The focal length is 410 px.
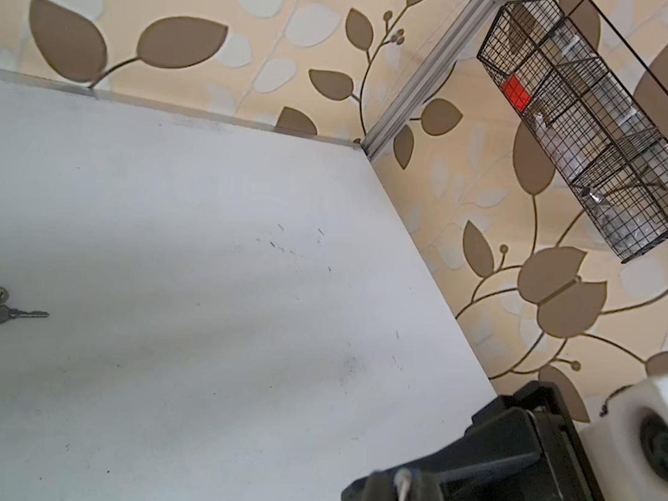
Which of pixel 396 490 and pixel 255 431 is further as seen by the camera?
pixel 255 431

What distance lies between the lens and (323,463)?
44.7 cm

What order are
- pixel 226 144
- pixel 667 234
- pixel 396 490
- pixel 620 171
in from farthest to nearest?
1. pixel 226 144
2. pixel 620 171
3. pixel 667 234
4. pixel 396 490

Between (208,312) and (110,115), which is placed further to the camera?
(110,115)

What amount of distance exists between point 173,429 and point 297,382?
0.451 feet

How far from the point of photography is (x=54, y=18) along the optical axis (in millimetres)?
522

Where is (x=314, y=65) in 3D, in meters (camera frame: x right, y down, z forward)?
(-0.025, -0.290, 0.712)

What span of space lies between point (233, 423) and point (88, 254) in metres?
0.212

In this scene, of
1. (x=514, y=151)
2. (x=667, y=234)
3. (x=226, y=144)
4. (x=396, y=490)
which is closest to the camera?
(x=396, y=490)

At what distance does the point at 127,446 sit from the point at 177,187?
0.296m

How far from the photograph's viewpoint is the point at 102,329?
41.8 cm

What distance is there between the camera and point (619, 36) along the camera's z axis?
0.561 meters

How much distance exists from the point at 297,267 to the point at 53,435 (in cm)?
31.1

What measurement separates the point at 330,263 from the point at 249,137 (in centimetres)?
23.8

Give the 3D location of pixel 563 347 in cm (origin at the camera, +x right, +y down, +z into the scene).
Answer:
(40.7, 16.1, 65.4)

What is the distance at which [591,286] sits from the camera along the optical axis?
0.617m

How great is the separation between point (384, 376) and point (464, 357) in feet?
0.648

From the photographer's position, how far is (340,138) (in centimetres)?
89.2

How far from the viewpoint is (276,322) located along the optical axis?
52.1cm

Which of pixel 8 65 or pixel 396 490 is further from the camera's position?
pixel 8 65

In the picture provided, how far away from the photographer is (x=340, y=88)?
776 mm

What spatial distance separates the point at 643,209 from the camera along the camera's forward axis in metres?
0.485

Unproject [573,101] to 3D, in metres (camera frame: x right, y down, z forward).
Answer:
(0.363, -0.211, 0.567)
